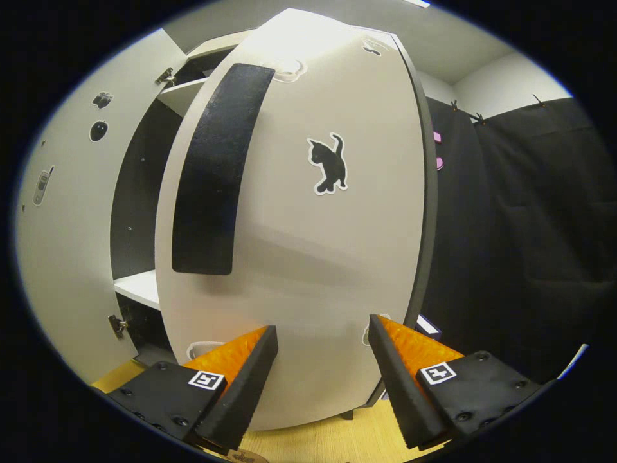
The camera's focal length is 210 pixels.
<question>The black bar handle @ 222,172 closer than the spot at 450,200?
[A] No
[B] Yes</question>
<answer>[B]</answer>
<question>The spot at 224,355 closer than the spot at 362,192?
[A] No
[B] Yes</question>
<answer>[B]</answer>
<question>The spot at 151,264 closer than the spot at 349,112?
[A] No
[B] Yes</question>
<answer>[A]</answer>
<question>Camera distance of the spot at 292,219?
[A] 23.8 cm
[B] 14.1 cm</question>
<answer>[B]</answer>
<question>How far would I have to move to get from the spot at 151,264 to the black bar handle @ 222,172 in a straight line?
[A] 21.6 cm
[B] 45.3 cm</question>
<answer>[B]</answer>
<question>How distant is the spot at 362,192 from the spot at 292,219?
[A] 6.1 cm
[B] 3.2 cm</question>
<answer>[A]</answer>
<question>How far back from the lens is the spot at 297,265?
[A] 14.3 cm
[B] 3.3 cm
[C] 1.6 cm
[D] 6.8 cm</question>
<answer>[A]</answer>
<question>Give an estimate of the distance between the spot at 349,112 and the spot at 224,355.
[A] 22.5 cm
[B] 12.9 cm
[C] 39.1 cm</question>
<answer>[A]</answer>
